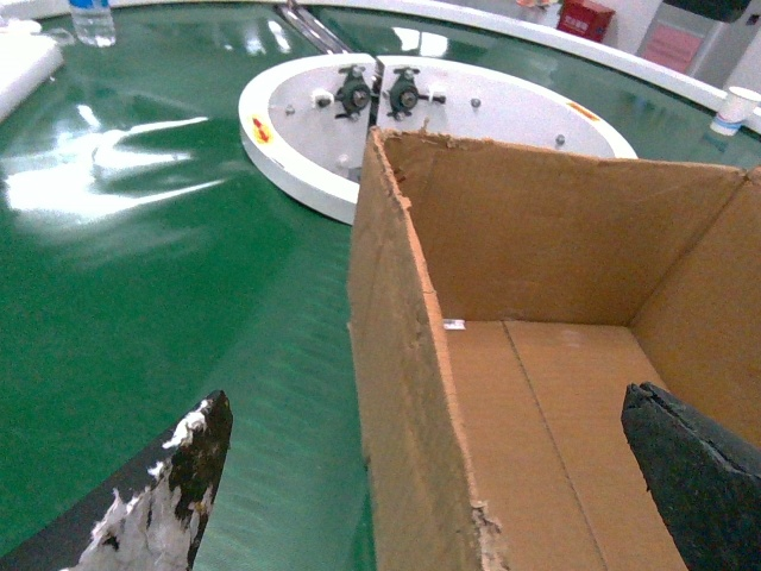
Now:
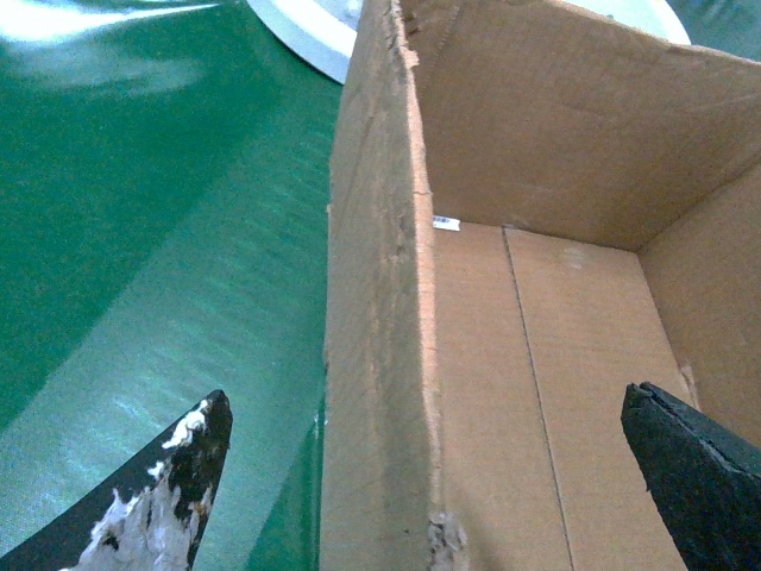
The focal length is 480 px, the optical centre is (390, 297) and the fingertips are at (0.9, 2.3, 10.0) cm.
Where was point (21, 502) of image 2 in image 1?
out of view
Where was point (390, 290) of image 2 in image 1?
[416, 367]
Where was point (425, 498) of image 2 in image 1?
[466, 495]
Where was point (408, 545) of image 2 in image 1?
[460, 539]
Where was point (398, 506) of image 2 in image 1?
[449, 518]
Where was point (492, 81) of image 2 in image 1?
[469, 206]
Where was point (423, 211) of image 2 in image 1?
[432, 304]
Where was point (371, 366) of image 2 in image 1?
[410, 432]
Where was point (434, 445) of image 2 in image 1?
[467, 457]
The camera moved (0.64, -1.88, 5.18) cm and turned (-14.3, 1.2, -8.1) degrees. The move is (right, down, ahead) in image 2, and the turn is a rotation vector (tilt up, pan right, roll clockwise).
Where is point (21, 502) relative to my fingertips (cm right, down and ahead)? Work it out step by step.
Same point in image 1: out of view, so can't triangulate
Depth ≈ 24.9 cm
Right of the camera ≈ -19.2 cm
Down from the camera ≈ 10.8 cm
Offset = (right, down, depth) - fingertips = (-19.2, 10.8, 24.9) - (0.9, 2.3, 10.0) = (-20.1, 8.5, 14.9) cm
If I closed now, would that point be between the fingertips? no
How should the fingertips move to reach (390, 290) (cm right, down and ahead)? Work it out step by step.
Same point in image 1: (416, 367)
Lens distortion: small
Corrected for the turn = (416, 367) rotated by (14.3, -1.2, 8.1) degrees = (404, 249)
Shift in y = 249 - 290 = -41 px
Pixels from centre = 249 - 297 = -48 px
Depth = (focal length × move down - pixels from centre × move ahead) / shift = (480 × (-1.88) - (-48) × 5.18) / (-41) = (-902.4 - (-248.64)) / (-41) = -653.76 / (-41) = 15.9 cm
Right of the camera = (x - centre x) × depth / focal length = (390 - 390) × 15.9 / 480 = 0.0 cm
Down from the camera = (y - centre y) × depth / focal length = (290 - 297) × 15.9 / 480 = -0.2 cm
Offset = (right, down, depth) - fingertips = (0.0, -0.2, 15.9) - (0.9, 2.3, 10.0) = (-0.9, -2.5, 5.9) cm
If I closed now, would that point be between the fingertips? no
